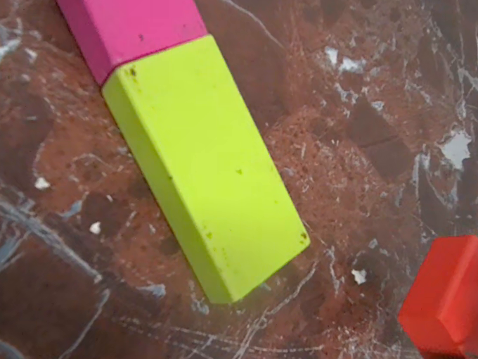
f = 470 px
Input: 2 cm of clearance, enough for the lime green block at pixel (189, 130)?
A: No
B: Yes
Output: A: No
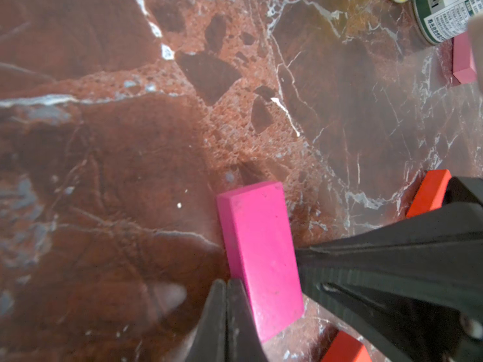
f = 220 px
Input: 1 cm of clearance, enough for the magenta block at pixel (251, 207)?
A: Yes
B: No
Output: B: No
